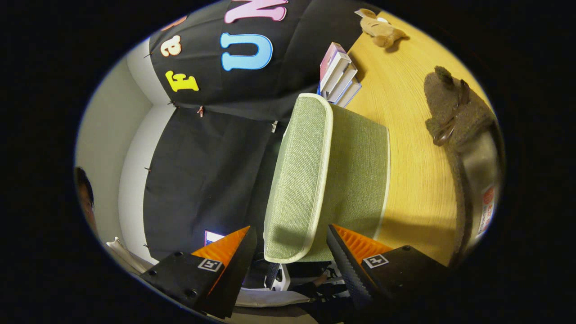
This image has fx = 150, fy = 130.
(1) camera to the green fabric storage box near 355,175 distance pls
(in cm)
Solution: 18.2 cm
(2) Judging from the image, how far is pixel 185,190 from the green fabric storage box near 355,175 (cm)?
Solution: 130.5 cm
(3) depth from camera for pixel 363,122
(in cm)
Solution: 20.2 cm
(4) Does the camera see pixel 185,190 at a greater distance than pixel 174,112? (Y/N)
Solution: N
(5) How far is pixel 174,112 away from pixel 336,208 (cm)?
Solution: 197.1 cm
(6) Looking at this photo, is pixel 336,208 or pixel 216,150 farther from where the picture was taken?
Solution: Pixel 216,150
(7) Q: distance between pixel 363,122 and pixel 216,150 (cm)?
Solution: 119.3 cm
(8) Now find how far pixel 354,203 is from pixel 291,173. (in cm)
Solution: 10.2 cm
